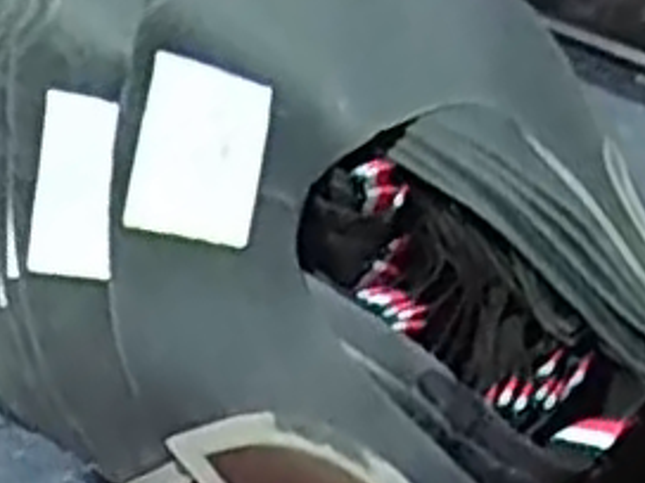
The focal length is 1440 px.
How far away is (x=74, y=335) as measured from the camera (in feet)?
1.170

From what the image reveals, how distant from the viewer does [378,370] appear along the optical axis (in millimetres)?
353

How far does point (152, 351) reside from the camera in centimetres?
35.3

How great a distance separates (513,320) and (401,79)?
0.071 metres

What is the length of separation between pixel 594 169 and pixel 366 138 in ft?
0.211

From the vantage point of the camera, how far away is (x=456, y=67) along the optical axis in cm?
39.6

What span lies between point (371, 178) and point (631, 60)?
6.96 inches

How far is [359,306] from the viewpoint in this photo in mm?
364

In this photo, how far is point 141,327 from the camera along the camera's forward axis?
1.163 ft

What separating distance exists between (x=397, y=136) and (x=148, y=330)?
0.086 meters

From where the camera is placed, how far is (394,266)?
384 millimetres

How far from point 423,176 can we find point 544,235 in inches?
1.45

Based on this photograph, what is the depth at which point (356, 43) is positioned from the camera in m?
0.389

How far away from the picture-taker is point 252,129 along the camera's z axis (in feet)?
1.217

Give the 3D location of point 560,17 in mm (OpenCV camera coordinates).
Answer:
(89, -83, 543)

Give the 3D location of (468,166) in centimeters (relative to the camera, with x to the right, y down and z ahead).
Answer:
(3.8, -1.9, 37.8)

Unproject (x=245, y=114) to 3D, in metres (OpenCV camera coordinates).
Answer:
(-0.020, -0.032, 0.373)
